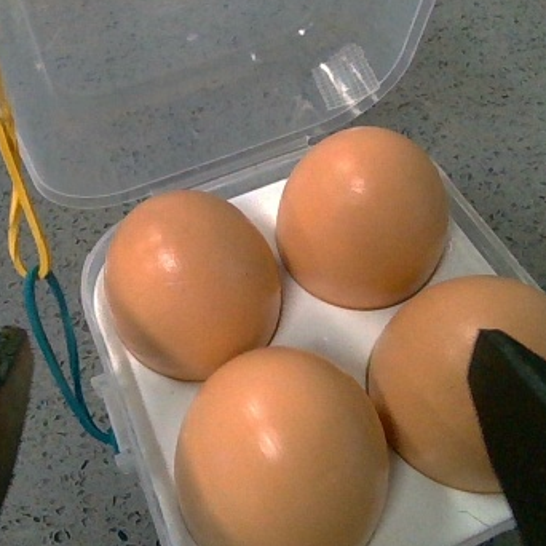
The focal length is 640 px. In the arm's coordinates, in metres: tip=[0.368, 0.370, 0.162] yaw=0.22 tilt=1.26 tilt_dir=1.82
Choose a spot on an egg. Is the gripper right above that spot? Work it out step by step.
Egg: at (281, 460)
Going straight down, the gripper lands at: (239, 400)
Error right in the image ≈ 0.007 m
Error up in the image ≈ -0.010 m
Image right, in the arm's axes = (cos(yaw), sin(yaw)) = (cos(0.22), sin(0.22)) = (0.976, 0.218)
Image up, in the arm's axes = (-sin(yaw), cos(yaw)) = (-0.218, 0.976)
Move = error right × image right + error up × image up = 0.007 × (0.976, 0.218) + (-0.010) × (-0.218, 0.976) = (0.009, -0.008) m
Target = tip + move = (0.368, 0.370) + (0.009, -0.008) = (0.377, 0.362) m
Length of the move = √(0.009² + (-0.008)²) = 0.012 m
Lined up (within 0.02 m)? 0.012 < 0.02, so yes
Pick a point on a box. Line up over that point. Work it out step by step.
Box: at (323, 323)
Going straight down, the gripper lands at: (239, 400)
Error right in the image ≈ 0.021 m
Error up in the image ≈ 0.030 m
Image right, in the arm's axes = (cos(yaw), sin(yaw)) = (cos(0.22), sin(0.22)) = (0.976, 0.218)
Image up, in the arm's axes = (-sin(yaw), cos(yaw)) = (-0.218, 0.976)
Move = error right × image right + error up × image up = 0.021 × (0.976, 0.218) + 0.030 × (-0.218, 0.976) = (0.014, 0.034) m
Target = tip + move = (0.368, 0.370) + (0.014, 0.034) = (0.382, 0.404) m
Length of the move = √(0.014² + 0.034²) = 0.037 m
Lined up before moving (within 0.02 m)? 0.037 ≥ 0.02, so no
